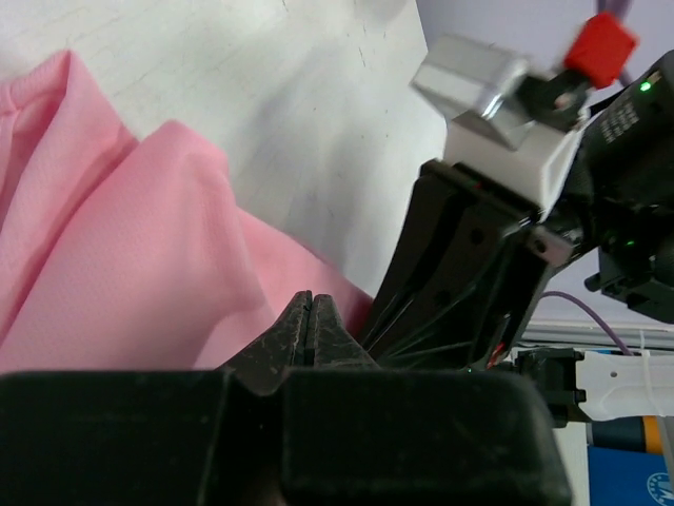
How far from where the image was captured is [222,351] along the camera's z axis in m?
0.160

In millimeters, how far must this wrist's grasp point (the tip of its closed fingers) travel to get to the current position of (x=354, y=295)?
76

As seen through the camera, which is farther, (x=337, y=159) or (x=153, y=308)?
(x=337, y=159)

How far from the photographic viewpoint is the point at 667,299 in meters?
0.234

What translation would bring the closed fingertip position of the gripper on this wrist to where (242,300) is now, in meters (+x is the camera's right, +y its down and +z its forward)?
(-0.028, 0.000, 0.012)

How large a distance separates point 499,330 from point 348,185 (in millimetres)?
145

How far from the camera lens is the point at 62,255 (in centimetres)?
11.3

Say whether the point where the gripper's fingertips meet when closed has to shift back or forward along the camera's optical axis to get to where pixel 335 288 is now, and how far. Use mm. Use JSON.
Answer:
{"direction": "forward", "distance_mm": 62}

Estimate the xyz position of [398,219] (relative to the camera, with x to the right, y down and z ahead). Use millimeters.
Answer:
(64, -34, 380)

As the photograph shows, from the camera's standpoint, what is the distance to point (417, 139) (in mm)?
437

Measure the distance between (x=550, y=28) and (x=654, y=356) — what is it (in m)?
0.381

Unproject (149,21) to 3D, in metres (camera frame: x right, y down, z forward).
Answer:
(-0.070, -0.091, 0.158)

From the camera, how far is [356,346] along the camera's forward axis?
0.095m

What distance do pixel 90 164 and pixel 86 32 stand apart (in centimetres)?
5.0

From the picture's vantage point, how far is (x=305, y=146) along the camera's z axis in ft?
0.825

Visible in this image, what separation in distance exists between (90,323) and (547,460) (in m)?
0.121

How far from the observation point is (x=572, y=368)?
18.43 inches

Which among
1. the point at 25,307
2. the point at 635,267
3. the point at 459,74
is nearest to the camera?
the point at 25,307

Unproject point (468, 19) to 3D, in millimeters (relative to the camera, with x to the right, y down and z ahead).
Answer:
(167, -284, 491)

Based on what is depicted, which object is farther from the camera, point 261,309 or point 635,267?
point 635,267

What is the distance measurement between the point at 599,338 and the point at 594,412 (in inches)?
13.92

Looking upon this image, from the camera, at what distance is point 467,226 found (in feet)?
0.593

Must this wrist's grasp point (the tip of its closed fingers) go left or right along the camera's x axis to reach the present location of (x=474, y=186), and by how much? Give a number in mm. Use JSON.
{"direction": "right", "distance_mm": 71}

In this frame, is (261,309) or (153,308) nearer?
(153,308)

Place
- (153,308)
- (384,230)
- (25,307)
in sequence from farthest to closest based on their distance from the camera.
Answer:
(384,230), (153,308), (25,307)

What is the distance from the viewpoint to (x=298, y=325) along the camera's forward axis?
0.109m

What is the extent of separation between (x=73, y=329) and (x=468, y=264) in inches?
5.91
